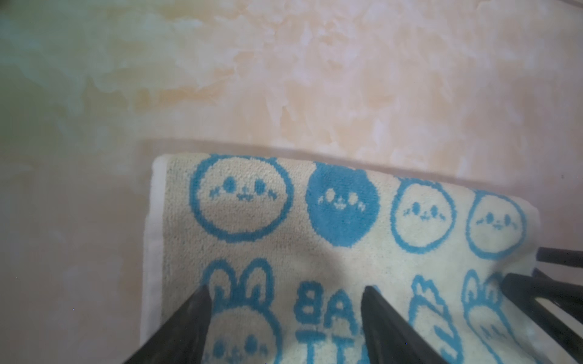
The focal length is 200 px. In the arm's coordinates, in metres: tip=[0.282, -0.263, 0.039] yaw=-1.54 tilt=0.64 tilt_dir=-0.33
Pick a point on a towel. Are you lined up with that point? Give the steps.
Towel: at (290, 233)
Going straight down, the gripper lands at: (275, 287)
Offset right in the picture: about 0.008 m
Offset up in the picture: about 0.027 m
Picture right, in the arm's axes = (cos(yaw), sin(yaw)) = (cos(-1.54), sin(-1.54)) = (0.031, -1.000)
Picture up, in the arm's axes = (-sin(yaw), cos(yaw)) = (1.000, 0.031)
Move = offset right * picture right + offset up * picture up = 0.008 * (0.031, -1.000) + 0.027 * (1.000, 0.031) = (0.027, -0.007) m
Goal = tip + move = (0.282, -0.263) + (0.027, -0.007) = (0.309, -0.270) m
Length of the move = sqrt(0.027^2 + (-0.007)^2) = 0.028 m
Lined up (within 0.02 m)? 0.028 >= 0.02, so no
